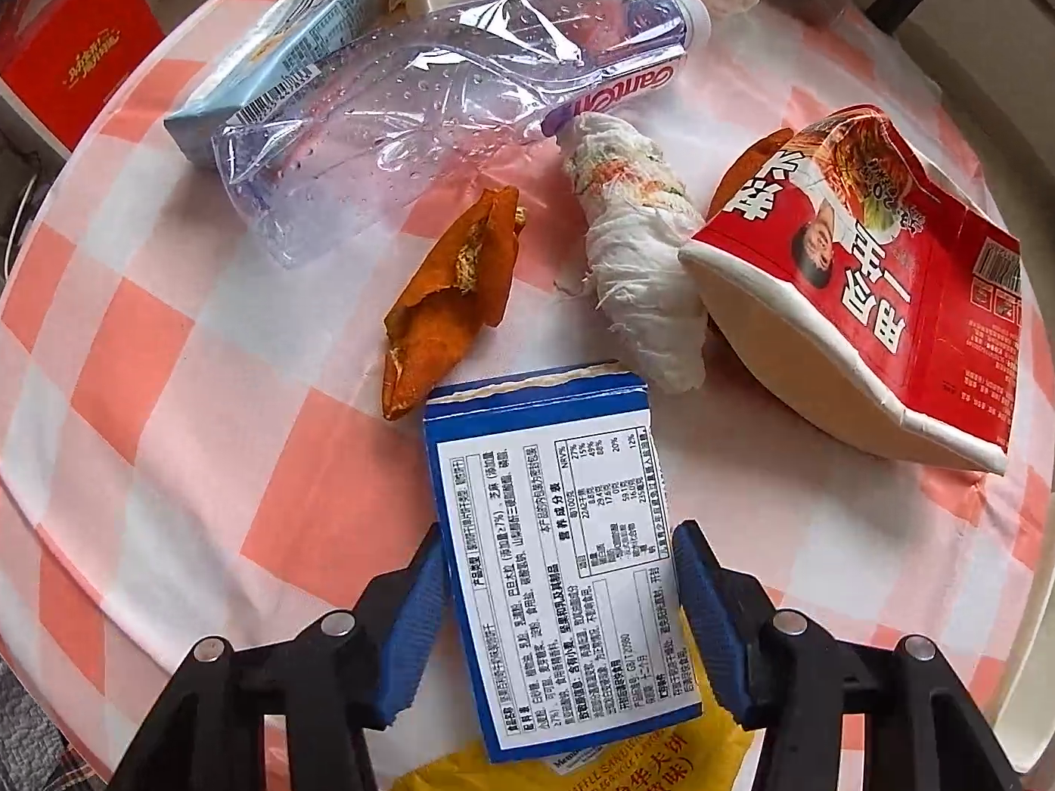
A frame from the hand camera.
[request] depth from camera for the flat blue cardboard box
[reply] about 0.109 m
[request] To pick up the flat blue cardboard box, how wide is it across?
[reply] about 0.055 m
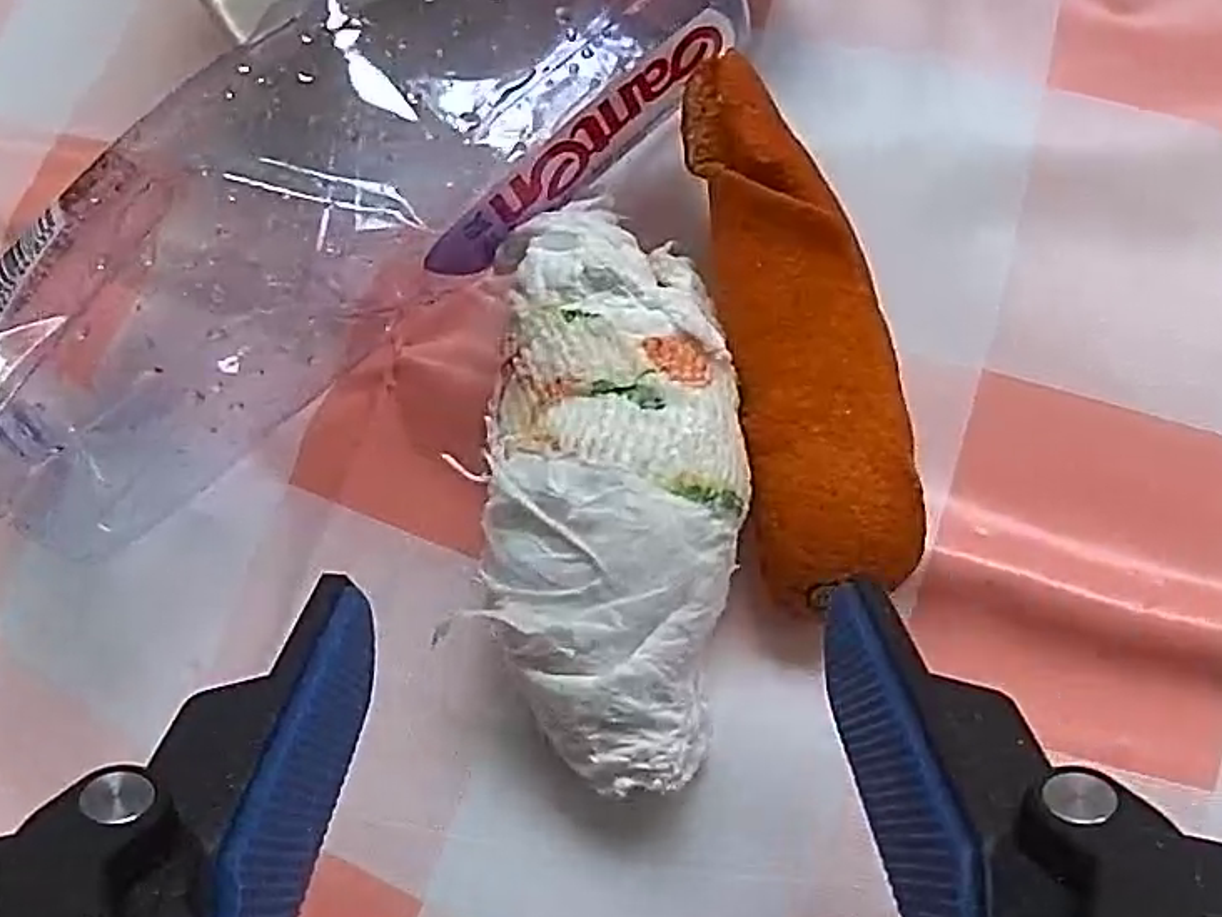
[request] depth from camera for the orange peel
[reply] about 0.149 m
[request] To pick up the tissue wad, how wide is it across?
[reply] about 0.036 m
